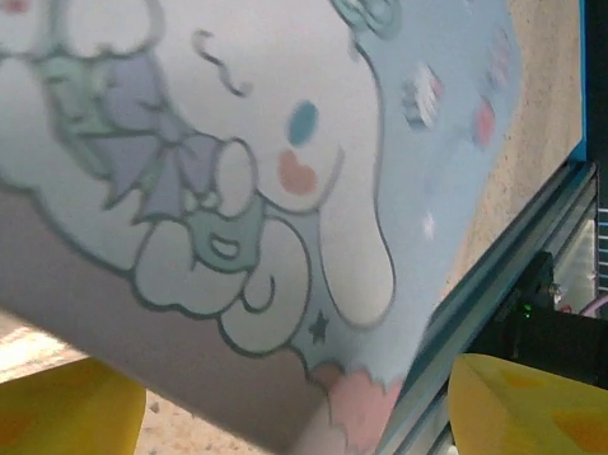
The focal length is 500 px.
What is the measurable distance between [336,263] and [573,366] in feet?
1.008

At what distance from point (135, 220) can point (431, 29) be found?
0.256ft

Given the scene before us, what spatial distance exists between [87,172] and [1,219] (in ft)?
0.034

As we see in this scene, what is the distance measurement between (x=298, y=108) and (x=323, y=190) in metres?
0.015

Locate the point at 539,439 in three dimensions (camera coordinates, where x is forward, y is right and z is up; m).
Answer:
(0.064, 0.030, -0.027)

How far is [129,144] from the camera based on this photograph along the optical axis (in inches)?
2.39

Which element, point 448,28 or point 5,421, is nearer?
point 5,421

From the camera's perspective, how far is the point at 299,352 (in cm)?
8.6

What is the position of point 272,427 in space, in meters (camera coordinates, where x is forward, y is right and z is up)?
(0.083, -0.005, -0.033)

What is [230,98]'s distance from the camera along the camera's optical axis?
2.82 inches

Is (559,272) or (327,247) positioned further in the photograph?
(559,272)

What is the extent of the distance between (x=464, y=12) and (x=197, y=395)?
0.336 feet

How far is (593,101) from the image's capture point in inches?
22.42

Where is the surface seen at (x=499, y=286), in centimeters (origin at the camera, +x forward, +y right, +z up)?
(38.3, 14.8, -4.4)

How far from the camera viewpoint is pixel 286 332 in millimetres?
83

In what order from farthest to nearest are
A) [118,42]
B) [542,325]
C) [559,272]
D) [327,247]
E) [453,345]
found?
[559,272], [542,325], [453,345], [327,247], [118,42]

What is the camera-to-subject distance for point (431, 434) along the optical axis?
12.27 inches

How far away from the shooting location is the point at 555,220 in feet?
1.604

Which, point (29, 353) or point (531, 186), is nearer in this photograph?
point (29, 353)

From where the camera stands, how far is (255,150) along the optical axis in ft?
0.248

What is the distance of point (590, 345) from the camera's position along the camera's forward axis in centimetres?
33.5

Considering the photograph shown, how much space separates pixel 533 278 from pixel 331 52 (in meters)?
0.397

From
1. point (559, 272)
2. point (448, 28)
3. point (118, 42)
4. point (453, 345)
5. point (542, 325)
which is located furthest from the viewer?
point (559, 272)
